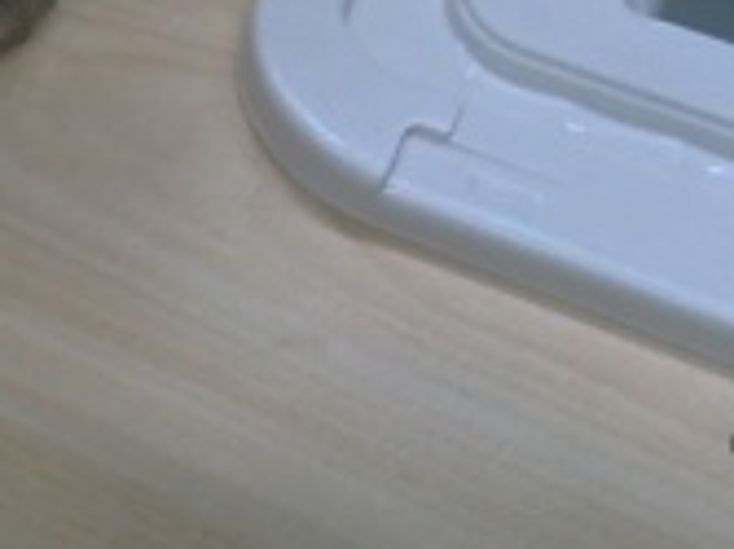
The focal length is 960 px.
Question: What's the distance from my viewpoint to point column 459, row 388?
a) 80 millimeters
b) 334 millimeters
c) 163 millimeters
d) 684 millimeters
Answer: c

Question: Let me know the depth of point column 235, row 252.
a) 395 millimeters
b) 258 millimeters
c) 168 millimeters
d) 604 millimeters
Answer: c

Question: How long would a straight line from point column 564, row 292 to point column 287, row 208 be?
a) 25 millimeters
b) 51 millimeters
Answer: b

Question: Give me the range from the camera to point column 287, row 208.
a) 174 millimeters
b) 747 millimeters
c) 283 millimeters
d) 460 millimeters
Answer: a

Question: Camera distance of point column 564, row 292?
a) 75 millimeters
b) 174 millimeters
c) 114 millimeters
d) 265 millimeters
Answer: b

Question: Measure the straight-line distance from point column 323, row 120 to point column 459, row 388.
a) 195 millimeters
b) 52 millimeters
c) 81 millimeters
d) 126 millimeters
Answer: b

